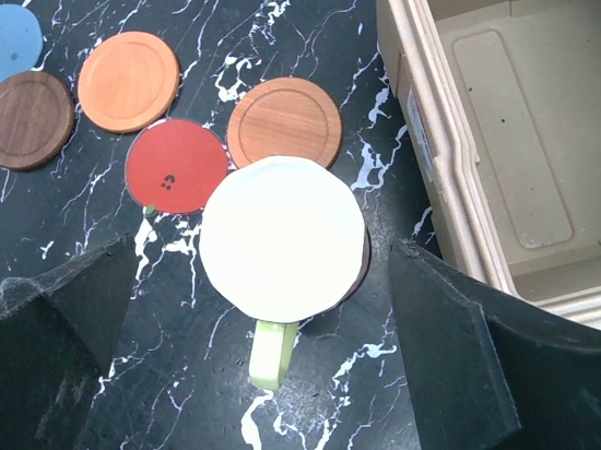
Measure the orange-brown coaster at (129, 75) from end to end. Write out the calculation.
Physical size ≈ 8.8 cm
Endpoints: (88, 115), (168, 48)
Size in the image = sqrt((168 - 88)^2 + (115 - 48)^2) = 104 px
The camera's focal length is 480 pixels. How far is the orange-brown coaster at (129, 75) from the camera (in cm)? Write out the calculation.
Depth = focal length * physical size / size in the image = 480 * 8.8 / 104 = 40.6 cm
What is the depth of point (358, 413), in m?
0.32
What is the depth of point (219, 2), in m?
0.41
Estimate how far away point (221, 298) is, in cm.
35.3
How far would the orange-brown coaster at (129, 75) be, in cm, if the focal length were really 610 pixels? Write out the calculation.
Depth = focal length * physical size / size in the image = 610 * 8.8 / 104 = 51.6 cm
